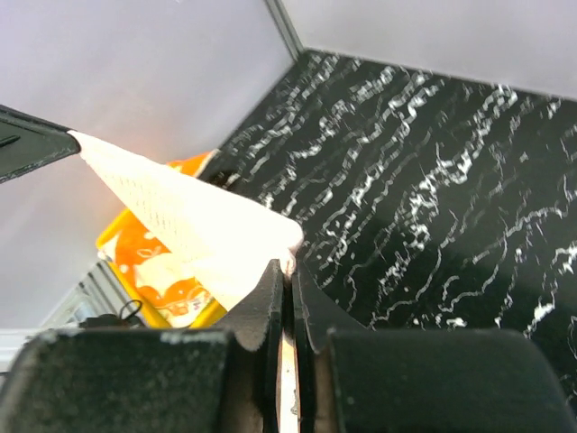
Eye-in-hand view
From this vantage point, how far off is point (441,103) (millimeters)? About 664 mm
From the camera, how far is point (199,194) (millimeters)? About 186 mm
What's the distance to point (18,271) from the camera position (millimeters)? About 727 mm
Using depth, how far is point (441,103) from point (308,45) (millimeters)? About 419 mm
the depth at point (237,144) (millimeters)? About 842 mm
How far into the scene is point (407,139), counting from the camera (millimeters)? About 655 mm
